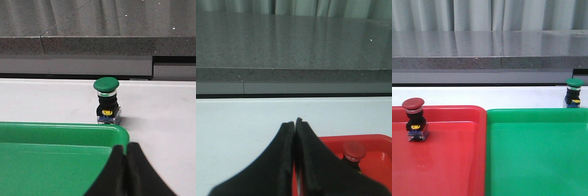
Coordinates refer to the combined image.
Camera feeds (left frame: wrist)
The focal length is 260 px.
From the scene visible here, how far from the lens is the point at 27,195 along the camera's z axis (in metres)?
0.322

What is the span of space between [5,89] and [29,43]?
11.0cm

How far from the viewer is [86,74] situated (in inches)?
22.93

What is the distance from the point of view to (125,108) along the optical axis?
46.0 centimetres

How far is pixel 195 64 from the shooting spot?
512 millimetres

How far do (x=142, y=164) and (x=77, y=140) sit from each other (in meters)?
0.301

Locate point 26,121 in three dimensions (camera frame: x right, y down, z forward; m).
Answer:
(-0.120, 0.039, 0.462)

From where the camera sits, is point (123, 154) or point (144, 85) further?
point (144, 85)

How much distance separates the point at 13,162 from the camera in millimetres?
375

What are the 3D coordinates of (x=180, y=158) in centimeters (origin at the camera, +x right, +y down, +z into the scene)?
(11.0, 8.1, 34.4)

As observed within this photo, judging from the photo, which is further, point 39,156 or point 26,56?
point 26,56

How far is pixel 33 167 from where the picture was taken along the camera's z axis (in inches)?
14.21

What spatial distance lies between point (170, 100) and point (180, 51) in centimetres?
9.7

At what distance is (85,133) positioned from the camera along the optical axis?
1.256ft

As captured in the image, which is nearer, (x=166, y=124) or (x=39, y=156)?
(x=39, y=156)

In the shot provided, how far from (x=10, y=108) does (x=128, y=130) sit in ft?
0.759

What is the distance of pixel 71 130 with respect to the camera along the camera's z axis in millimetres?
387
